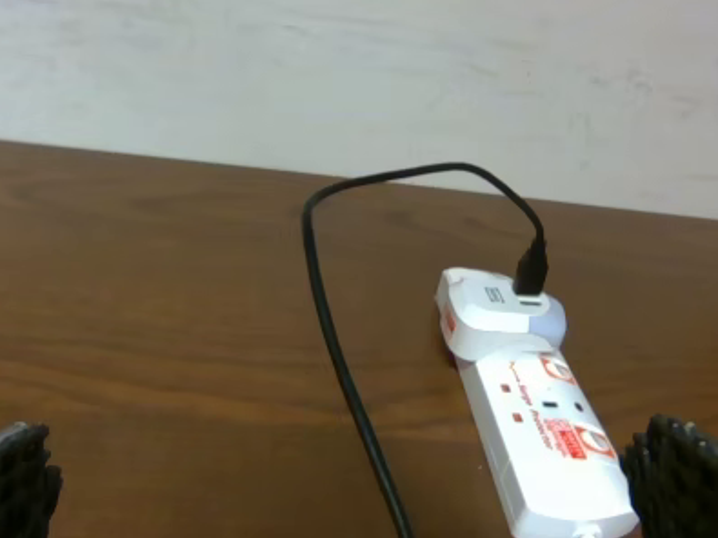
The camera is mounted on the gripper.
Which way should the gripper move sideways to back away from the black plug, left or right, from the camera's view?
left
Hooking the white adapter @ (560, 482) and towing it leftward across the picture would take it which way, toward the centre or away from the centre?
toward the centre
Scanning this photo from top to bottom, which do you reach first, the black plug or the white adapter?
the black plug
Which way should the black plug slide to get farther from the centre of the photo, left or right?
right
To separate the white adapter from the gripper, is it good advice to move the white adapter toward the camera image's right?
yes
